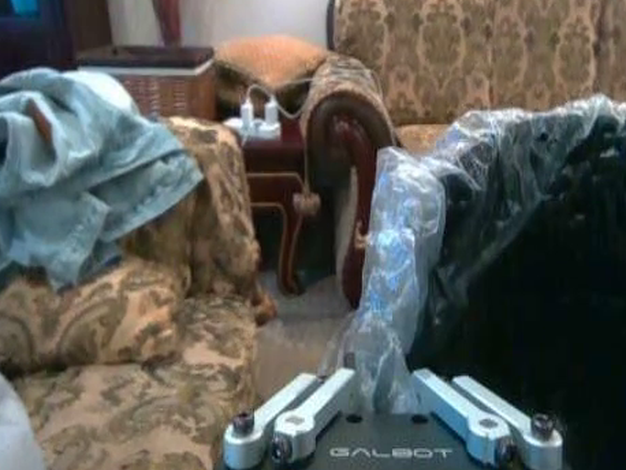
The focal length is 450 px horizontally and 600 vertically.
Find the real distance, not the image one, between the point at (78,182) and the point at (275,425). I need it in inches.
34.4
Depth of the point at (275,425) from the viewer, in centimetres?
12.8
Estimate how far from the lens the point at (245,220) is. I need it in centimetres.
112.7
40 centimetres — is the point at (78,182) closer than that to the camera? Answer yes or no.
No.
